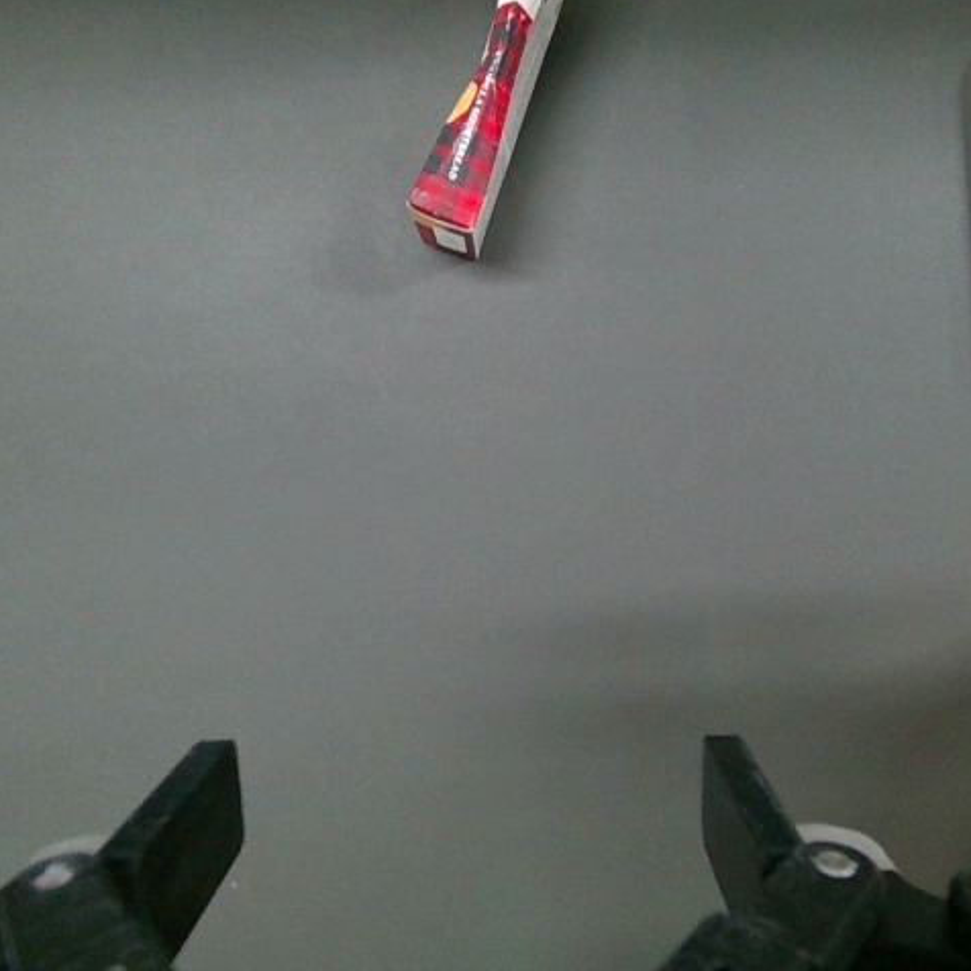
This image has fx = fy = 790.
What distance lies between the box @ column 484, row 131 and the tips of the gripper? 377 millimeters
